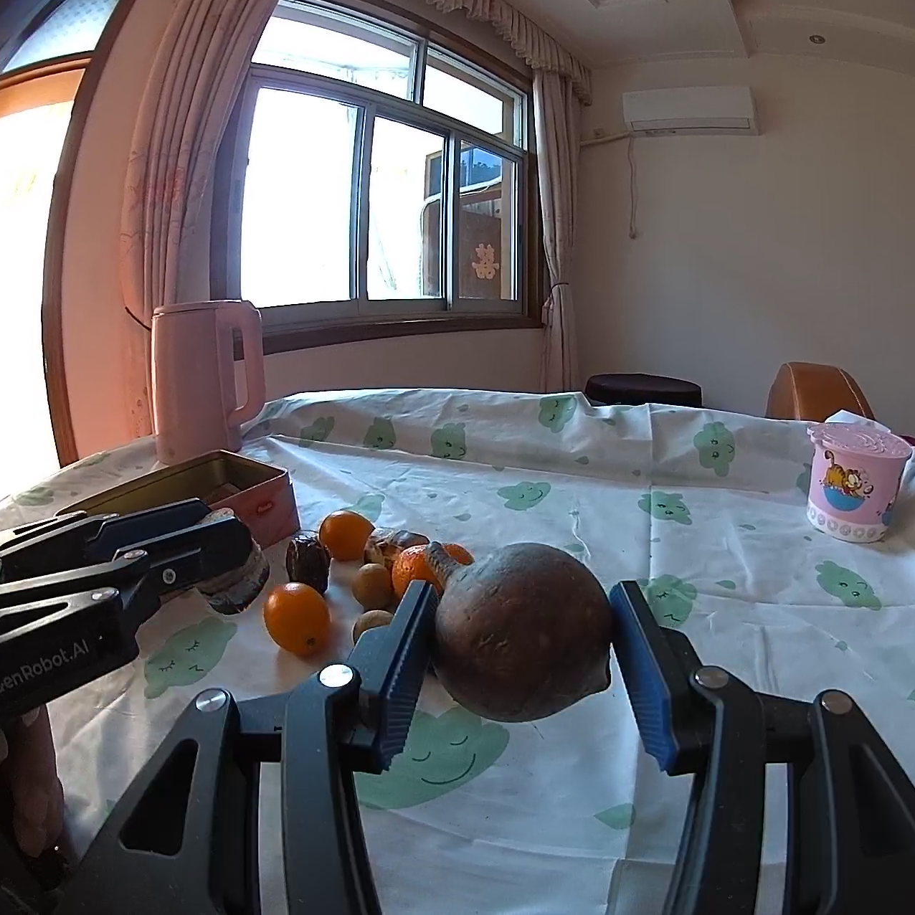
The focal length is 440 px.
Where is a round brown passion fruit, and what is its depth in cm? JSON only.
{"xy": [523, 641], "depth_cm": 9.3}
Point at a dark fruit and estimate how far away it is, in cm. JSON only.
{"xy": [308, 560], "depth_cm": 23.2}
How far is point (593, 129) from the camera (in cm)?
210.2
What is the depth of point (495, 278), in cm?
223.6
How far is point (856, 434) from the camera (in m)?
0.312
